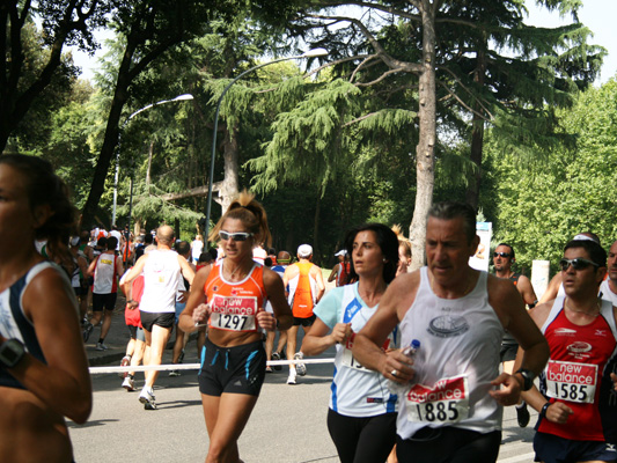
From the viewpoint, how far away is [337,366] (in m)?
5.33

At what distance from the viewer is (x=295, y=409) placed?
1014 centimetres

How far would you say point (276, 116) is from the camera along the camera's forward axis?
85.9 ft

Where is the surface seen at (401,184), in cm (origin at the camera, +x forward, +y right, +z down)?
(4257, 452, -229)

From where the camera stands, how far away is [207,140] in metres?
42.2

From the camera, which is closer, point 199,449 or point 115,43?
point 199,449

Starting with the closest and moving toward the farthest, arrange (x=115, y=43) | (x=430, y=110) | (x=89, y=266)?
(x=89, y=266) → (x=430, y=110) → (x=115, y=43)

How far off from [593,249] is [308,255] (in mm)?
9305

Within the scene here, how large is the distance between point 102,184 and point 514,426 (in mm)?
8946

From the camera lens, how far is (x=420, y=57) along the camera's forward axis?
2821cm

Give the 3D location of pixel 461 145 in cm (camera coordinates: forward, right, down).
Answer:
(3374, 591, -334)

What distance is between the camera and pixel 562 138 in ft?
92.4

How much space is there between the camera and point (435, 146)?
91.0ft

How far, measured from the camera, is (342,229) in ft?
189

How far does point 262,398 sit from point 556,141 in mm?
18721

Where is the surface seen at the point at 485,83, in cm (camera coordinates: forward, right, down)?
(3077, 625, -521)

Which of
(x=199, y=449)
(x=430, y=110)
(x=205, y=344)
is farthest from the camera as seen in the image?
(x=430, y=110)

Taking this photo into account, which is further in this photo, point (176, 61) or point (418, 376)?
point (176, 61)

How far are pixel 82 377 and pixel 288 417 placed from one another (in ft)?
23.9

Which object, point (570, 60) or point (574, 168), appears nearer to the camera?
point (570, 60)

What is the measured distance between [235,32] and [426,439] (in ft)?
111

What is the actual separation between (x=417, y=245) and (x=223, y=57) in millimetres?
16387

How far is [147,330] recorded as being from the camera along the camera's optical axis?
35.9 feet
